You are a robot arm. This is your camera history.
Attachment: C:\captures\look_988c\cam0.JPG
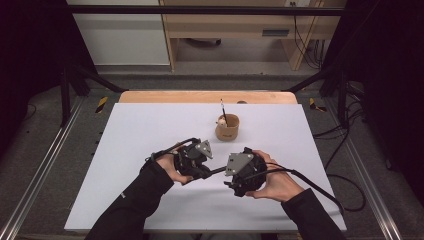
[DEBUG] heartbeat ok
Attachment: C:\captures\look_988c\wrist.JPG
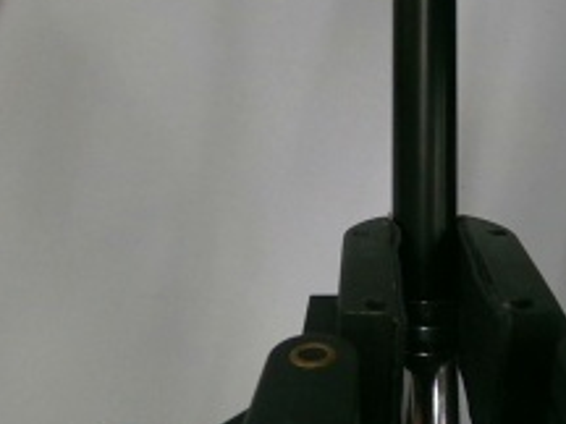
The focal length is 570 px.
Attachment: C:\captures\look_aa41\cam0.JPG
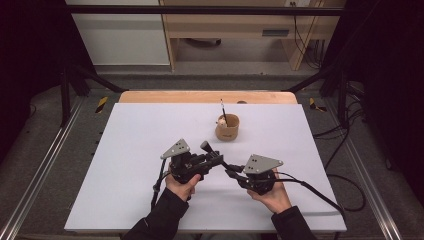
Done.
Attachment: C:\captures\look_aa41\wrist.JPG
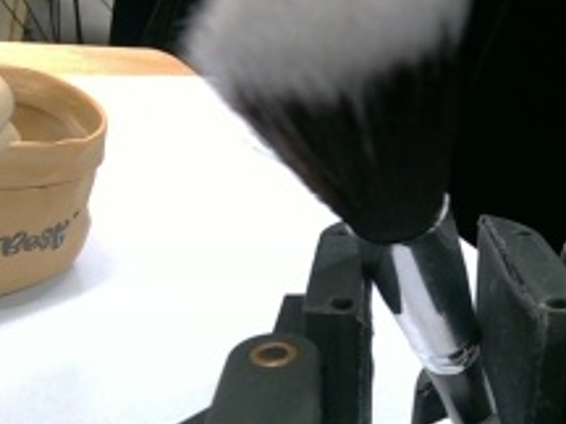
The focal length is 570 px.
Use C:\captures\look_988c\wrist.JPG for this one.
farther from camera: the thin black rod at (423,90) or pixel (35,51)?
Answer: Pixel (35,51)
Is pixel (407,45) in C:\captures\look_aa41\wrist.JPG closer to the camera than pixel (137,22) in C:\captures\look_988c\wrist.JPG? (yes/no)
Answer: Yes
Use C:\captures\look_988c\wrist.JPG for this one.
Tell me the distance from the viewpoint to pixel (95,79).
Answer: 22.4 cm
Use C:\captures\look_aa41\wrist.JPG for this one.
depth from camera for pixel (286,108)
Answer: 7.4 cm
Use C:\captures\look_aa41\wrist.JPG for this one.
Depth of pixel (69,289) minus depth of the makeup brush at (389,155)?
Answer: 20.3 cm
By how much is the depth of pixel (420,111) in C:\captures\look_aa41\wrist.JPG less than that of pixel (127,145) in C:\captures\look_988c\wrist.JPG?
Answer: 14.2 cm
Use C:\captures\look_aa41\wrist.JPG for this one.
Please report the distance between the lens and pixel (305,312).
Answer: 7.9 cm
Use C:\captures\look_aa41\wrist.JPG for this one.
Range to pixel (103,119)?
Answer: 26.1 cm
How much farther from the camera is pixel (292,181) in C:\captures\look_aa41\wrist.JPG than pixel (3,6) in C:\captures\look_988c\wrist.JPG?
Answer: 21.5 cm
